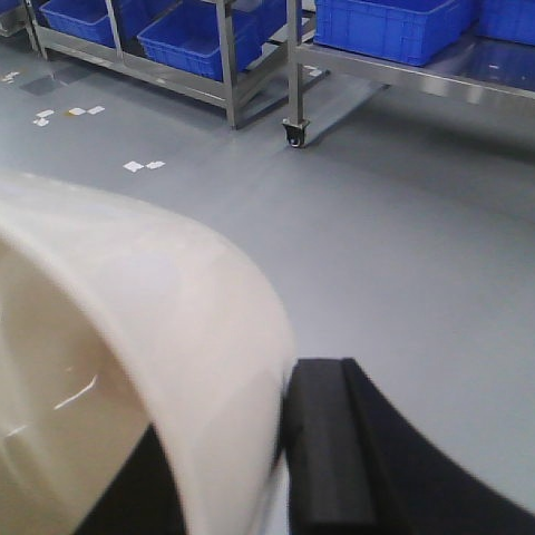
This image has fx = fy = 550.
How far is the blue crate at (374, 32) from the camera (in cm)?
174.2
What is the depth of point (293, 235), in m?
1.650
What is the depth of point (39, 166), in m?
2.024
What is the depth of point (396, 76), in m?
1.653
